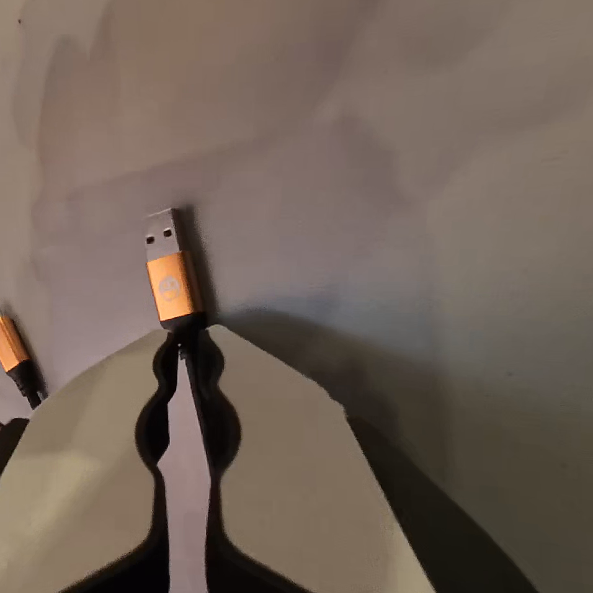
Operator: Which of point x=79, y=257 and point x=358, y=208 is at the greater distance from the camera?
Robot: point x=79, y=257
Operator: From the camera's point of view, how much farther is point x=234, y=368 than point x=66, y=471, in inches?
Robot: 1.4 in
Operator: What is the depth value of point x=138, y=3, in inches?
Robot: 5.8 in
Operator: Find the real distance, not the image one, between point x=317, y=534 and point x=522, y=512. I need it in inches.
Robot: 2.4 in
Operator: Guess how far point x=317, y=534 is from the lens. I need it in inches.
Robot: 2.7 in
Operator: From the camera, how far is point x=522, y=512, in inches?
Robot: 4.4 in
